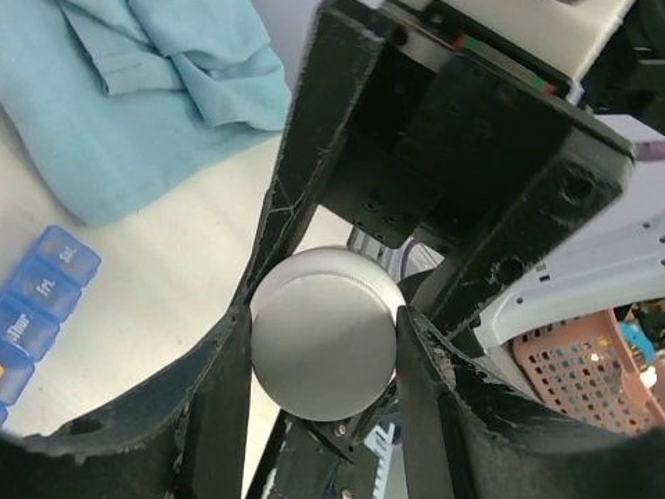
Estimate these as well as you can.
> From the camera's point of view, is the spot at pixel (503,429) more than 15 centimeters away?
no
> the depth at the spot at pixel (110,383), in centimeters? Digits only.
34.6
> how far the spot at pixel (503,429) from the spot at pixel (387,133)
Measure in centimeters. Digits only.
13.3
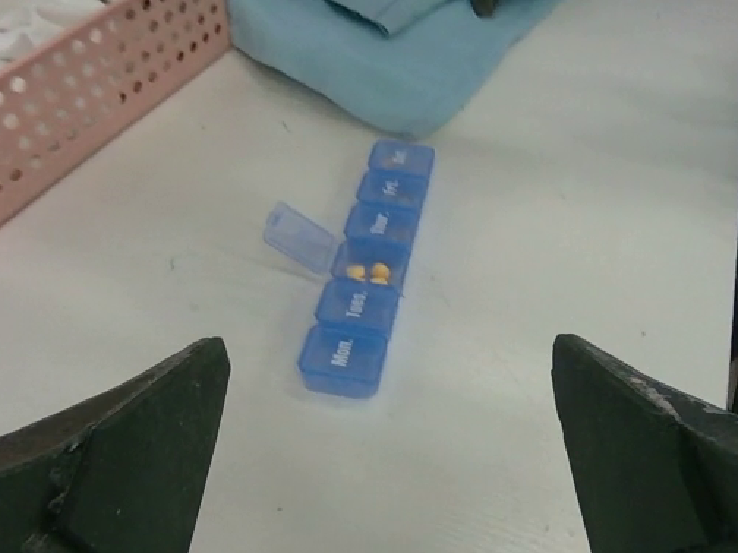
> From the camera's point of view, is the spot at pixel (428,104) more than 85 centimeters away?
no
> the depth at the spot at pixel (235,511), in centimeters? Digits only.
24.9
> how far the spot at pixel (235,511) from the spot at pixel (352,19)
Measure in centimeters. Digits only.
38.7
